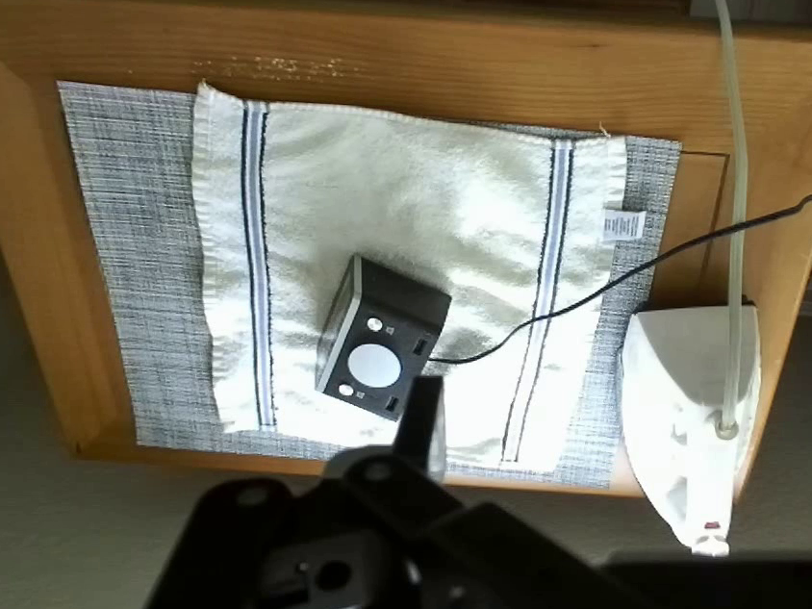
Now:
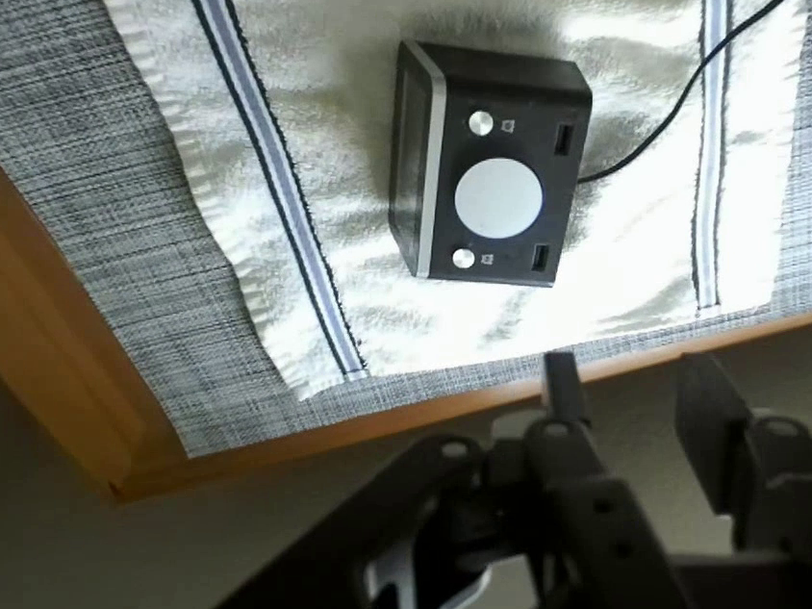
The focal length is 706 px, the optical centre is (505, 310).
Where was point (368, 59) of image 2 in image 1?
[333, 255]
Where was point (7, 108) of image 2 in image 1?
[112, 211]
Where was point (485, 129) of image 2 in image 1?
[376, 328]
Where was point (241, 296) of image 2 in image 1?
[211, 356]
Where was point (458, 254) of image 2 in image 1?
[343, 386]
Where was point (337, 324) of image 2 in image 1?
[265, 393]
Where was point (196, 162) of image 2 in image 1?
[212, 275]
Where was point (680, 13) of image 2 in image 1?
[523, 289]
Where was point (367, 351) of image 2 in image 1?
[280, 416]
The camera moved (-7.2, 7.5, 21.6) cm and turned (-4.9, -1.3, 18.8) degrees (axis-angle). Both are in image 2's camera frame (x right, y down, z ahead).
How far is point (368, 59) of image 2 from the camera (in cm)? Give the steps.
Match in image 1: (333, 255)
Lens distortion: small
Corrected for the turn = (333, 255) rotated by (4.9, 1.3, -18.8) degrees = (330, 251)
Disparity in y = 251 - 59 = 192 px
Pixels from centre = 251 - 310 = -59 px
Depth = (focal length · move down - pixels from centre · move ahead) / disparity = (706 · 7.5 - (-59) · 21.6) / 192 = (5295 - (-1274.4)) / 192 = 6569.4 / 192 = 34.2 cm
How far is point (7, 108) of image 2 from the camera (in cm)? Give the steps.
Match in image 1: (112, 211)
Lens distortion: small
Corrected for the turn = (112, 211) rotated by (4.9, 1.3, -18.8) degrees = (109, 281)
Disparity in y = 281 - 108 = 173 px
Pixels from centre = 281 - 310 = -29 px
Depth = (focal length · move down - pixels from centre · move ahead) / disparity = (706 · 7.5 - (-29) · 21.6) / 173 = (5295 - (-626.4)) / 173 = 5921.4 / 173 = 34.2 cm
